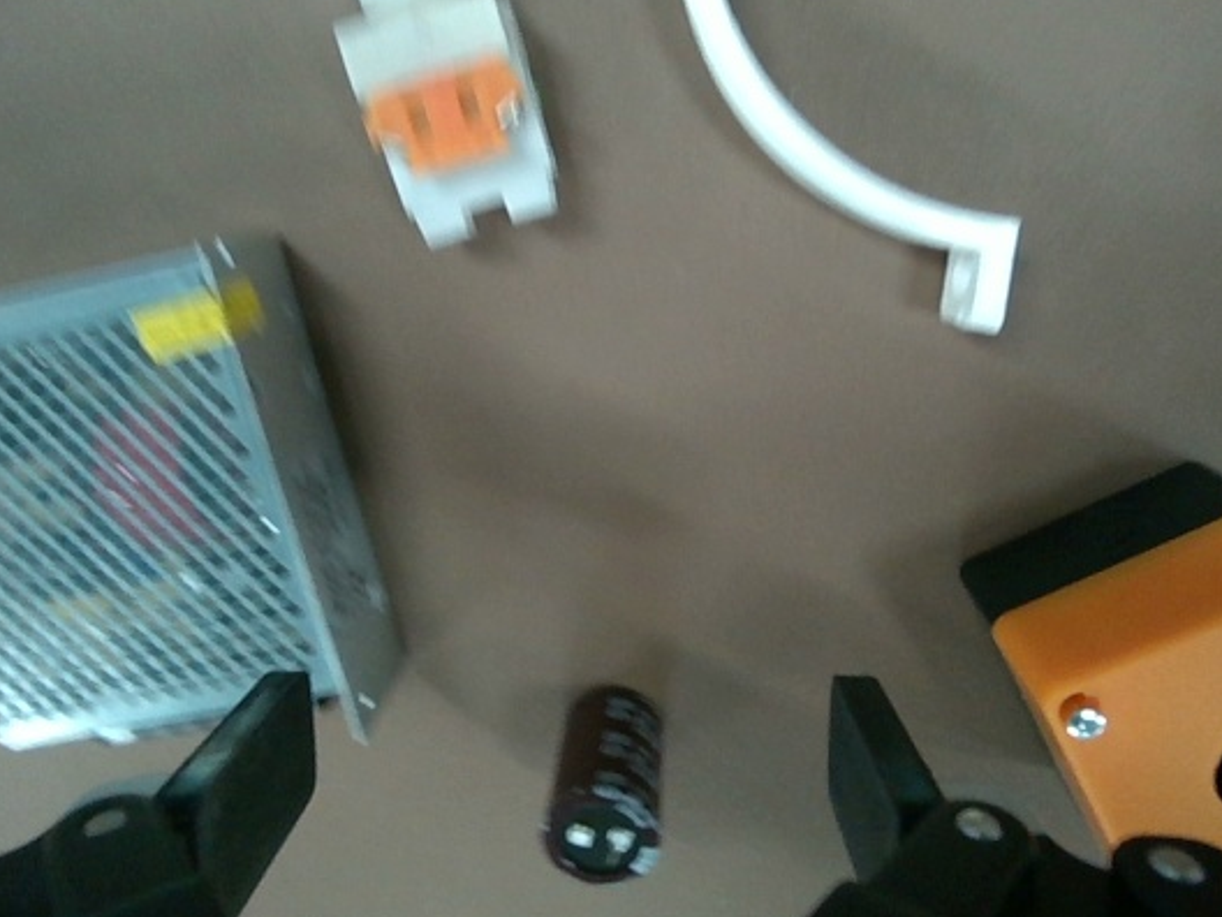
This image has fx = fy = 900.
<question>How wide is the capacitor at (607, 786), for grasping purposes? No need to be exact. Use a full sentence.</question>
<answer>Width-wise, the capacitor at (607, 786) comes in at 28mm.</answer>
<question>Estimate the actual length of the capacitor at (607, 786). No need to be exact. Use a full sentence.</question>
<answer>Along its longest axis, the capacitor at (607, 786) measures 52mm.</answer>
<question>I'm trying to tell which is farther from the camera, the capacitor at (607, 786) or the orange button box at (1200, 681). Use a full sentence.</question>
<answer>Comparing the orange button box at (1200, 681) and the capacitor at (607, 786), the more distant object is the capacitor.</answer>
